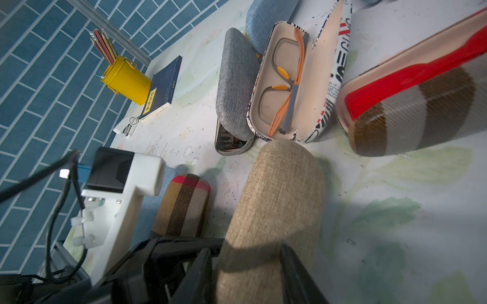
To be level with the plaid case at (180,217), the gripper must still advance 4in.
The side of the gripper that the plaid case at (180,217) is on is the left.
